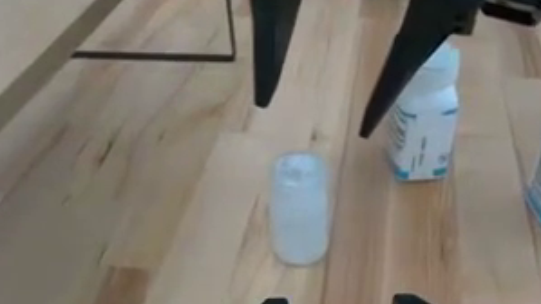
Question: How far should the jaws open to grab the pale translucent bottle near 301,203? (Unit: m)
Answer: Approx. 0.031 meters.

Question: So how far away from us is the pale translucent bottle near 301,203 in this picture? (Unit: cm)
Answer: Approx. 30.9 centimeters.

